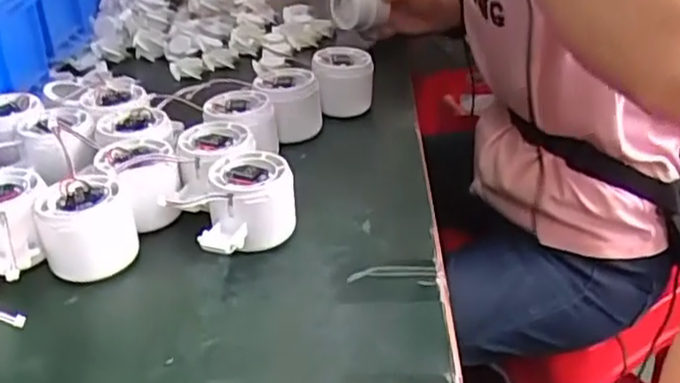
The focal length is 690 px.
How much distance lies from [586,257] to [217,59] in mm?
460

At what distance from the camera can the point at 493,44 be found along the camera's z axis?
73.8cm

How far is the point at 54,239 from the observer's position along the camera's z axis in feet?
1.42

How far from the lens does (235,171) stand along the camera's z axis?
473 mm

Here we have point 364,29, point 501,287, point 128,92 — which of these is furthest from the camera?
point 364,29

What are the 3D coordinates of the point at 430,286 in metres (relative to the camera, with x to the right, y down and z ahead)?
(0.057, 0.060, 0.437)

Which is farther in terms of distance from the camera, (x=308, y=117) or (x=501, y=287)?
(x=501, y=287)

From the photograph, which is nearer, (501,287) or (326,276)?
(326,276)

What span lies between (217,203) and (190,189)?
5.8 centimetres

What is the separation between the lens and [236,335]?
0.40 meters

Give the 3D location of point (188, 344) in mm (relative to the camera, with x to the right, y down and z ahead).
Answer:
(-88, 88, 401)

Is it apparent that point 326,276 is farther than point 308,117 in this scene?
No

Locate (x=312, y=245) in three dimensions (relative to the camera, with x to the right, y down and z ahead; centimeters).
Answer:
(-1.9, 3.8, 48.1)

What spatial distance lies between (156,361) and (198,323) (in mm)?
36

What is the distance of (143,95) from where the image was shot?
1.924 ft

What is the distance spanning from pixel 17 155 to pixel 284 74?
0.23 m

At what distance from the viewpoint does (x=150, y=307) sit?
0.43 meters

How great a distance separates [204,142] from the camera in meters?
0.51

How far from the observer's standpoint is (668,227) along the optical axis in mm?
743

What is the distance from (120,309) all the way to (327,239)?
14.7cm

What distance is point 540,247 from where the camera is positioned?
0.74 meters

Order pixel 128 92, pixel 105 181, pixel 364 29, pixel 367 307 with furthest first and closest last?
pixel 364 29
pixel 128 92
pixel 105 181
pixel 367 307

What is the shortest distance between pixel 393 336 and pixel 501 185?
1.461 feet
